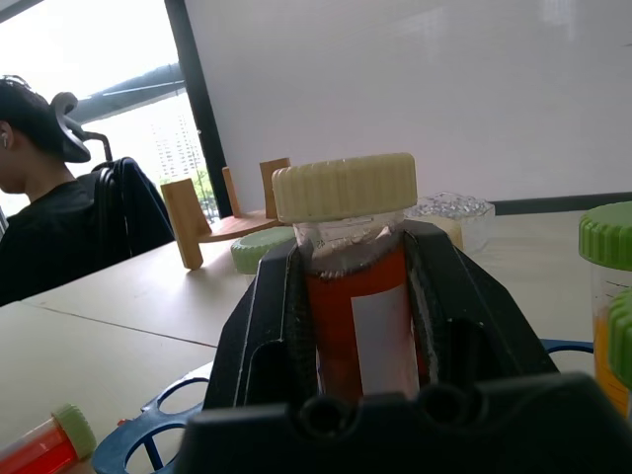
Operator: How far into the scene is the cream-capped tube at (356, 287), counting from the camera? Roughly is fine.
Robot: 3 in
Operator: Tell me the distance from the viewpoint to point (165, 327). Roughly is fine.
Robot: 17 in
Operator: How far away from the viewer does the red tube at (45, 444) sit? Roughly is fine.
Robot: 9 in
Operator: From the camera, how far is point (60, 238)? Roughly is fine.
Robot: 37 in
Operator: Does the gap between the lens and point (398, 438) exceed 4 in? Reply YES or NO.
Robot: NO
